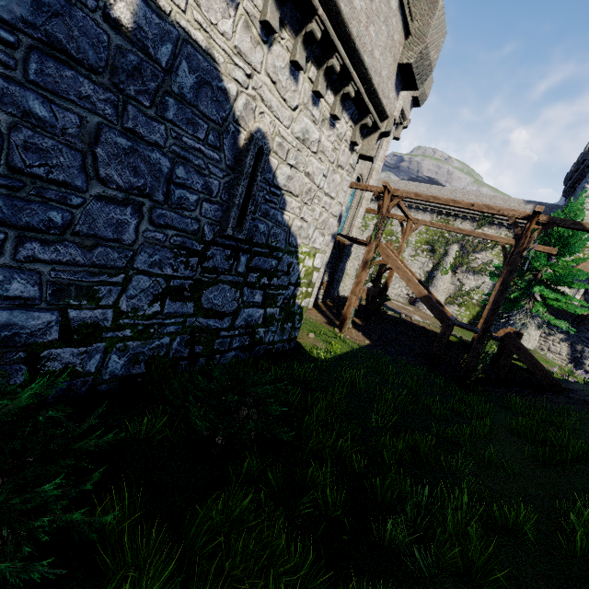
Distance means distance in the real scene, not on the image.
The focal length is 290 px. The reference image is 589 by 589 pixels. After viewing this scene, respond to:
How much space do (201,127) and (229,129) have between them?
0.65 metres

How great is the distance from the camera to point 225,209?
20.2ft

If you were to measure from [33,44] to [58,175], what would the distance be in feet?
4.43

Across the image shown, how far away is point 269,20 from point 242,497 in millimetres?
7626

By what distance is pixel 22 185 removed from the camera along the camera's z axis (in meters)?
3.58

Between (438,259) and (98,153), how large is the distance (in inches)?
1621

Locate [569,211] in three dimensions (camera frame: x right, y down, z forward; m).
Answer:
(16.79, -5.09, 18.00)

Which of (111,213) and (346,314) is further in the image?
(346,314)

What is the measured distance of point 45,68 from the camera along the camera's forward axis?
3.39 m

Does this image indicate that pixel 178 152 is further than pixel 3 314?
Yes

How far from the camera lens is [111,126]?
4094 mm

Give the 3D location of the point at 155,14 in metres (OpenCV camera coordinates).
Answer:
(-1.90, -3.85, 4.05)

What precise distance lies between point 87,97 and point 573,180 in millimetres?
47541

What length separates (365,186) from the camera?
15.7m

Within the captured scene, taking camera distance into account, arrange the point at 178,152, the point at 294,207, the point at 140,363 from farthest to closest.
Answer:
1. the point at 294,207
2. the point at 140,363
3. the point at 178,152

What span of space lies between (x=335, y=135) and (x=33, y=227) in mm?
7464

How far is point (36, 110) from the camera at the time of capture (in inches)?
136

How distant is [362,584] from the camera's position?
3.50m

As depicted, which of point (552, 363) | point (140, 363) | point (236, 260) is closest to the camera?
point (140, 363)

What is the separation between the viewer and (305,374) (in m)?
9.02

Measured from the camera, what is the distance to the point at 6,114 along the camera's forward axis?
10.8 ft

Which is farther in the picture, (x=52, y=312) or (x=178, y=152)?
(x=178, y=152)

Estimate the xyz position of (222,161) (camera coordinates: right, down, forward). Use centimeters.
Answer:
(-140, -258, 572)
